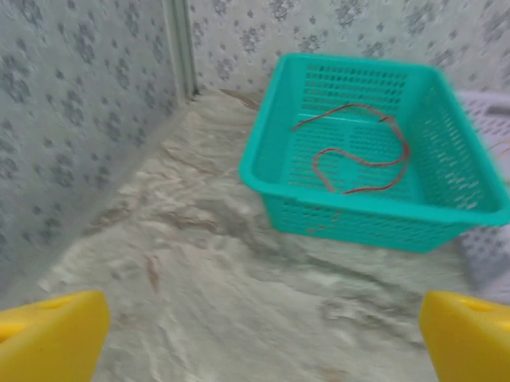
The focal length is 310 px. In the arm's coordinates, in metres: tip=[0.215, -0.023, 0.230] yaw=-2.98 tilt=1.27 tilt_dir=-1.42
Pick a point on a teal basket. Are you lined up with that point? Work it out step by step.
Teal basket: at (450, 191)
Going straight down, the gripper lands: below the image
Gap right in the image ≈ 0.229 m
Gap up in the image ≈ 0.226 m
Image right, in the arm's axes = (cos(yaw), sin(yaw)) = (cos(-2.98), sin(-2.98)) = (-0.987, -0.161)
Image up, in the arm's axes = (-sin(yaw), cos(yaw)) = (0.161, -0.987)
Move = gap right × image right + gap up × image up = 0.229 × (-0.987, -0.161) + 0.226 × (0.161, -0.987) = (-0.190, -0.260) m
Goal = tip + move = (0.215, -0.023) + (-0.190, -0.260) = (0.025, -0.283) m
Length of the move = √((-0.190)² + (-0.260)²) = 0.322 m
Lined up (within 0.02 m)? 0.322 ≥ 0.02, so no
